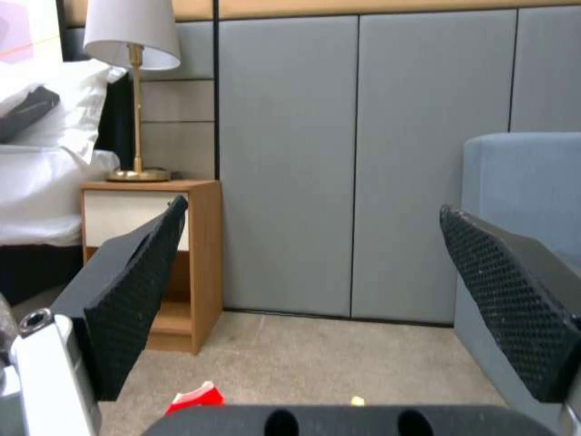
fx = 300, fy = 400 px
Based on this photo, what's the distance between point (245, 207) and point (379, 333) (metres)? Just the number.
0.645

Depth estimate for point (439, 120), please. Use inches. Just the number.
42.9

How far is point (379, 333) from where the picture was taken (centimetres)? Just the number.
112.4

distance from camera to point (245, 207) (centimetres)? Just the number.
121.3

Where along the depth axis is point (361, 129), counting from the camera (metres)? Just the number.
1.129

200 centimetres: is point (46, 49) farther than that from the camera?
no

